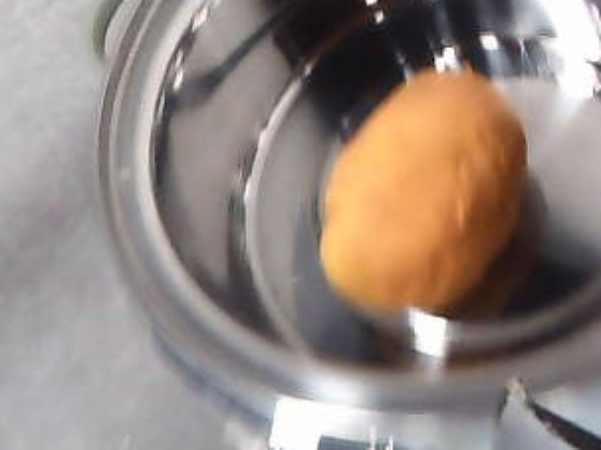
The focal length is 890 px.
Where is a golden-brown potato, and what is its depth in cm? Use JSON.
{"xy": [423, 189], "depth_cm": 29.7}
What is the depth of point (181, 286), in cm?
29.8
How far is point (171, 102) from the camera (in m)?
0.35
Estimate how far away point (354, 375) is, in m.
0.25
